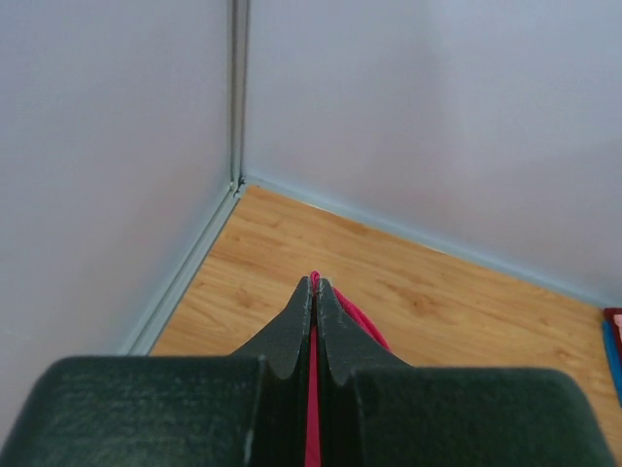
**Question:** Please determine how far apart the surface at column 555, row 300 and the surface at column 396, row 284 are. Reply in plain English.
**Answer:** About 37.5 cm, straight-line.

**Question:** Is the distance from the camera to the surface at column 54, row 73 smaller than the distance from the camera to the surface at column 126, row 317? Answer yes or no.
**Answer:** Yes

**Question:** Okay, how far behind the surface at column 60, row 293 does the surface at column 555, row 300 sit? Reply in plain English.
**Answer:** It's 40.0 cm farther away.

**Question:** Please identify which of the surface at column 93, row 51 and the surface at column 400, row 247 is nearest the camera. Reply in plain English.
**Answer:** The surface at column 93, row 51 is closer.

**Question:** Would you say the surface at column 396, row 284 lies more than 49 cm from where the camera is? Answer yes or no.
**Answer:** Yes

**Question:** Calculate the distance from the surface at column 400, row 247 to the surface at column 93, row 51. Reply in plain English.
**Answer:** Close to 66.3 cm.

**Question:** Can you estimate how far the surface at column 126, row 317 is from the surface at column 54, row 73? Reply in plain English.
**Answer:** The distance is about 41.1 cm.

